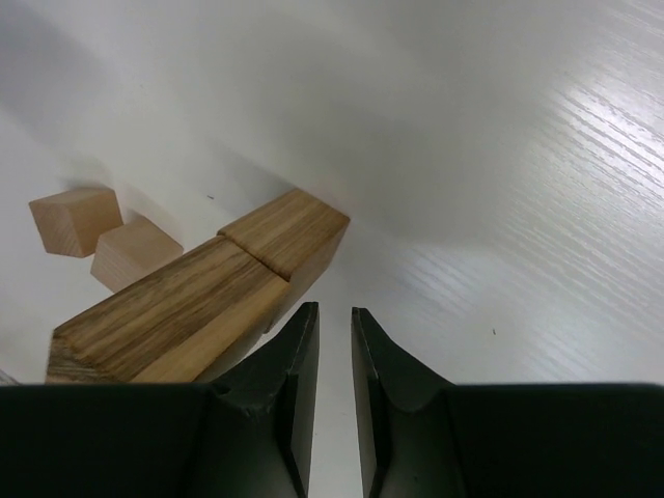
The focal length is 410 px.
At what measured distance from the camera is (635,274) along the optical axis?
0.486ft

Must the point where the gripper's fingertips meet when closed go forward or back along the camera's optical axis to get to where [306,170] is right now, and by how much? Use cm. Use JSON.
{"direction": "forward", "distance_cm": 3.1}

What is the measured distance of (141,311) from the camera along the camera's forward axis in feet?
0.326

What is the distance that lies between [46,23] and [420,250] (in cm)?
21.3

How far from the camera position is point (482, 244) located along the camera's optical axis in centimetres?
16.4

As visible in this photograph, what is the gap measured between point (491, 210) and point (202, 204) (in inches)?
5.45

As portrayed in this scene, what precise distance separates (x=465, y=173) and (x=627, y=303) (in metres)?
0.079

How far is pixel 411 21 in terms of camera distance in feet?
0.468

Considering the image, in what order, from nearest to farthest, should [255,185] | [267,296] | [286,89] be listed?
[267,296] → [286,89] → [255,185]

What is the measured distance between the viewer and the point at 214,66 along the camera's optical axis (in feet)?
0.579

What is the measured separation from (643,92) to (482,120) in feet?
0.158

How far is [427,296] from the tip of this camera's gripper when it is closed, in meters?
0.054

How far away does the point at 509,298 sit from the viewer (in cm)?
16.9

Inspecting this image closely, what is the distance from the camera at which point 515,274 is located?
164mm

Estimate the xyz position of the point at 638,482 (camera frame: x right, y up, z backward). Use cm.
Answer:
(2.1, -1.6, -2.9)

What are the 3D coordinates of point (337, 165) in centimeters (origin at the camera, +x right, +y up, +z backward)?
(-0.1, 3.8, -17.4)

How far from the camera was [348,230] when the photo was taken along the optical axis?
0.605ft

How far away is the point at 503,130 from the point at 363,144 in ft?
0.175

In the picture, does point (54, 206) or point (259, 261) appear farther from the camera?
point (54, 206)

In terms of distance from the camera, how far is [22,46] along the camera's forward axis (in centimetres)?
21.0

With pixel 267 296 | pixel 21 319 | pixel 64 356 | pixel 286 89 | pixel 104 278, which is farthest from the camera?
pixel 21 319

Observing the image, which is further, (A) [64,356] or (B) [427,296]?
(B) [427,296]

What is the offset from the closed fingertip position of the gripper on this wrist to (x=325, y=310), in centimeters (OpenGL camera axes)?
(-0.4, -0.7, -5.8)

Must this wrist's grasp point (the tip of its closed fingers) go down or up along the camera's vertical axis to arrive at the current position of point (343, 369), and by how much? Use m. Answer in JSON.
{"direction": "down", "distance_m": 0.040}

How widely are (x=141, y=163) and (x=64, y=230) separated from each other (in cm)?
5.3

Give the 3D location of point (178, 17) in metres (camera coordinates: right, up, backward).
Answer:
(-0.069, 0.102, -0.173)

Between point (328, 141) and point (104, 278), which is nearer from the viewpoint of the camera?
point (328, 141)
